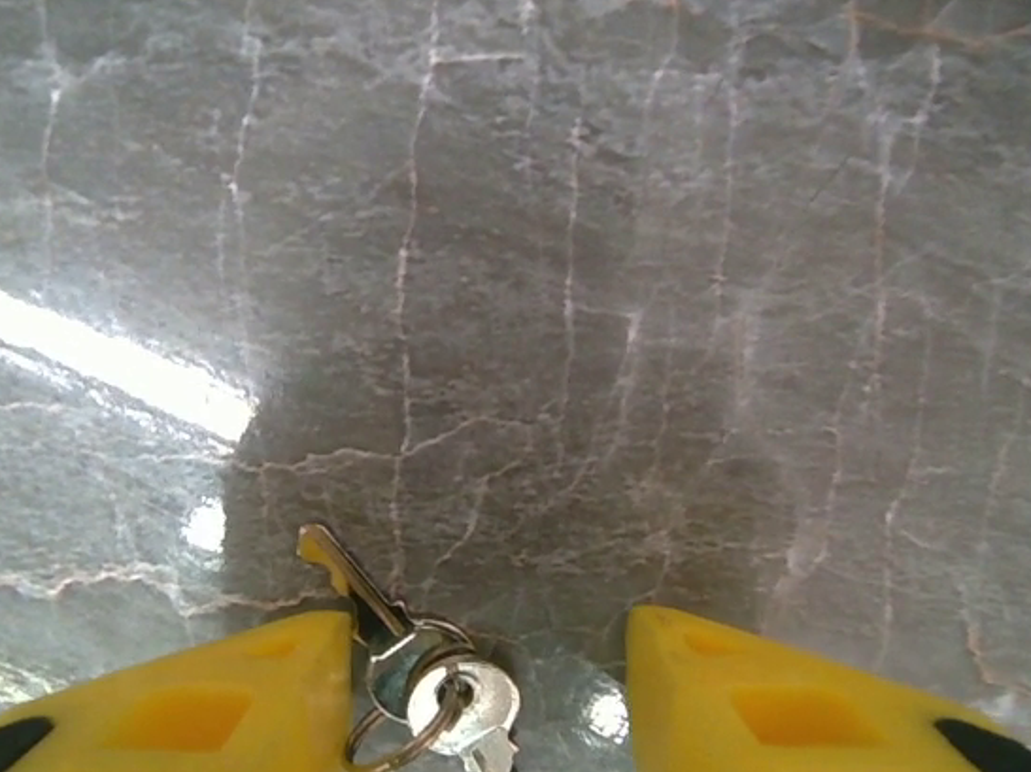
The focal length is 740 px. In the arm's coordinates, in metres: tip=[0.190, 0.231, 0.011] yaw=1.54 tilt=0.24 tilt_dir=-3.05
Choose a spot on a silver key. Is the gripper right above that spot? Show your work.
Silver key: pixel (478, 740)
Spot straight below the gripper: (492, 639)
Error right in the picture: about -0.002 m
Error up in the picture: about -0.014 m
Picture right, in the arm's axes = (cos(yaw), sin(yaw)) = (cos(1.54), sin(1.54)) = (0.031, 1.000)
Picture up, in the arm's axes = (-sin(yaw), cos(yaw)) = (-1.000, 0.031)
Move = error right * picture right + error up * picture up = -0.002 * (0.031, 1.000) + (-0.014) * (-1.000, 0.031) = (0.014, -0.002) m
New position = tip + move = (0.190, 0.231) + (0.014, -0.002) = (0.204, 0.229) m
Length of the move = sqrt(0.014^2 + (-0.002)^2) = 0.014 m
Lined up (within 0.02 m)? 0.014 < 0.02, so yes
